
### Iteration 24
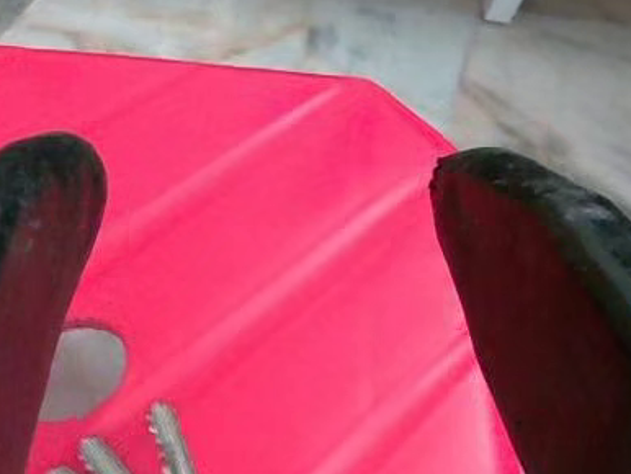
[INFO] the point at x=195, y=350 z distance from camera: 0.192 m
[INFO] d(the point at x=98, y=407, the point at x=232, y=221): 0.074 m
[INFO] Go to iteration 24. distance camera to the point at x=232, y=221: 0.220 m

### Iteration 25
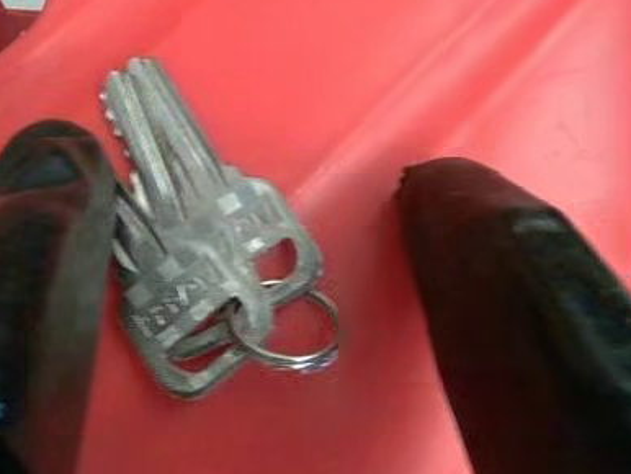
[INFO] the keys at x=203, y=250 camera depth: 0.095 m
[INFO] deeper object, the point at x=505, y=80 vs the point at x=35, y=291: The point at x=505, y=80
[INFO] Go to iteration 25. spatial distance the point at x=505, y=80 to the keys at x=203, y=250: 0.059 m

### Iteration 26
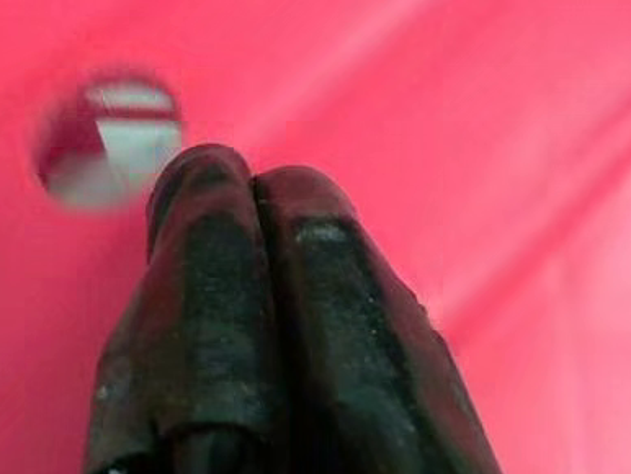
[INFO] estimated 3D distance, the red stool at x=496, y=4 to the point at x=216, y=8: 0.055 m
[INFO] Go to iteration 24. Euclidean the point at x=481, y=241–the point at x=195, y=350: 0.122 m
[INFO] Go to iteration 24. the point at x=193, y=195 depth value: 0.222 m
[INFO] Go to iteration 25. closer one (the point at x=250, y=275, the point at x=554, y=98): The point at x=250, y=275
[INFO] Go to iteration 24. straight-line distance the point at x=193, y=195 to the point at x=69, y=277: 0.139 m
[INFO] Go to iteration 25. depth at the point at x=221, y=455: 0.092 m
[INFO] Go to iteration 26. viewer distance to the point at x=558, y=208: 0.130 m
